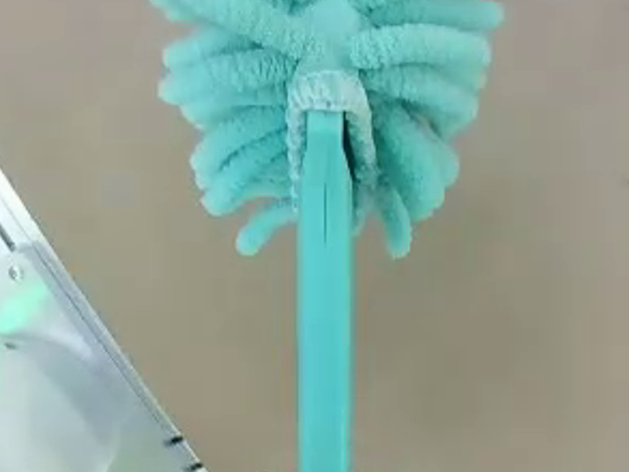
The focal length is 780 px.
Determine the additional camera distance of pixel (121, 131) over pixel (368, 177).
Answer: 0.207 metres behind.
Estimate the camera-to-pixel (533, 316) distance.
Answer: About 0.363 metres.
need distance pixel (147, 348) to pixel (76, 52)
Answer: The distance is about 0.152 metres.
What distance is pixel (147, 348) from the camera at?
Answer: Pixel (147, 348) sits about 0.387 metres away.
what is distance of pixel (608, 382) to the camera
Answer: Estimated at 0.374 metres.
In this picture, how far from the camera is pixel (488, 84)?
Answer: I'd estimate 0.323 metres.
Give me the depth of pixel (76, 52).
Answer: Looks like 0.332 metres.
